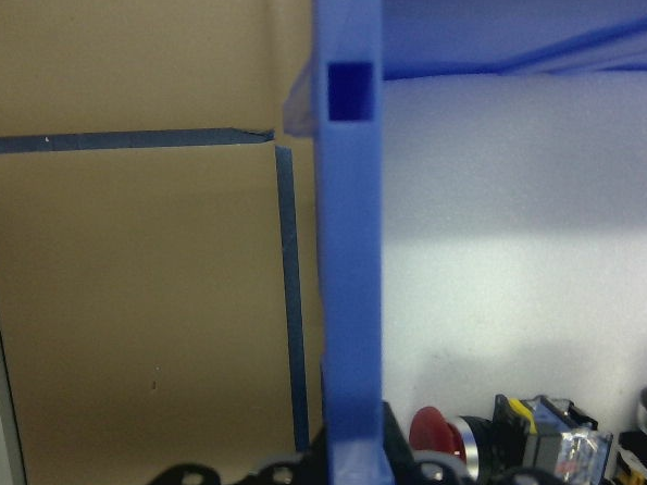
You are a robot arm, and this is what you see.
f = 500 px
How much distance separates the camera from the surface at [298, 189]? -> 323mm or so.
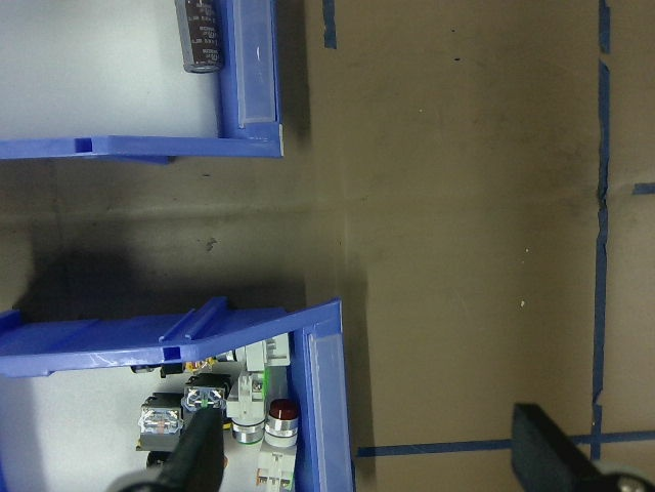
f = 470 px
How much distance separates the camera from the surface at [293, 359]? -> 386mm or so.
